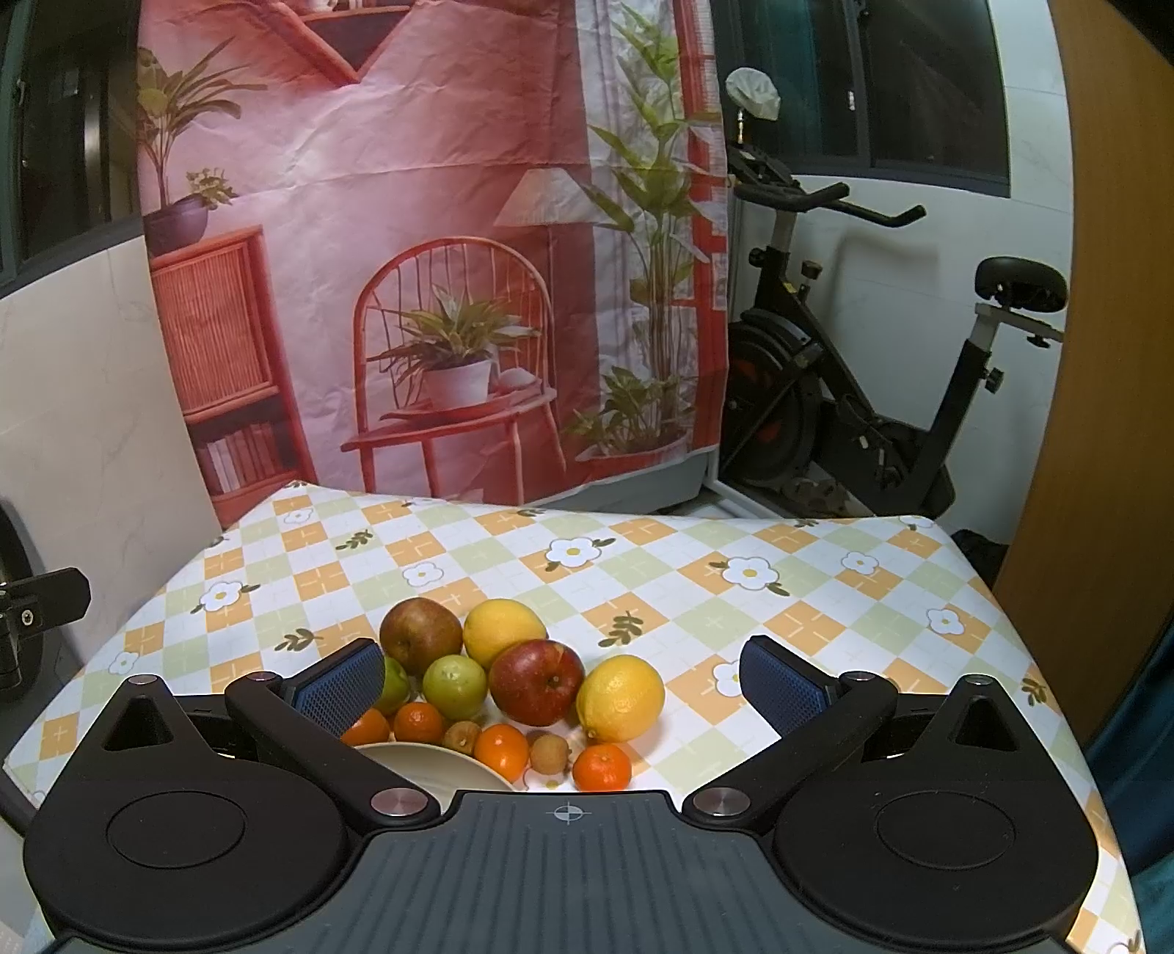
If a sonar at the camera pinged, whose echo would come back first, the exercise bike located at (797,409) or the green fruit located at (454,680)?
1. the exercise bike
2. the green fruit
2.
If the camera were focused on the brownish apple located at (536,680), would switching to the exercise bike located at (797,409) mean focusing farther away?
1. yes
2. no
1.
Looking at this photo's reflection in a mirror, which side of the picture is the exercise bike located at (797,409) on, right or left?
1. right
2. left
2.
